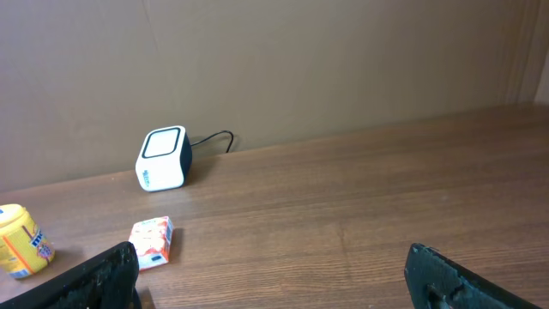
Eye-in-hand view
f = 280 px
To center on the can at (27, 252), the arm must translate left.
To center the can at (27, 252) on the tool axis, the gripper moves 13 inches left and 8 inches down.
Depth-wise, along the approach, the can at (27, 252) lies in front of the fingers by 8 inches.
